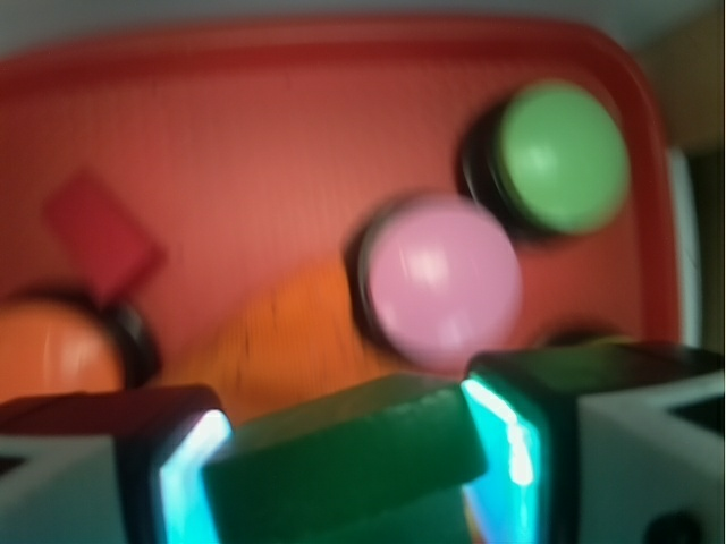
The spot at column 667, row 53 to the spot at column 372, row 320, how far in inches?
9.2 inches
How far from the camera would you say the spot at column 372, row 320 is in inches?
6.5 inches
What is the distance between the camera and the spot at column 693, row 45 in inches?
6.9 inches
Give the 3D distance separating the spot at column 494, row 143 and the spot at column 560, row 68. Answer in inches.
3.6 inches
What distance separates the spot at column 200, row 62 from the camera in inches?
7.0 inches
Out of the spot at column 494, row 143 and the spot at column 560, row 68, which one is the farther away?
the spot at column 560, row 68
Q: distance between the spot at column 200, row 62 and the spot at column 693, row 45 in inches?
10.4 inches
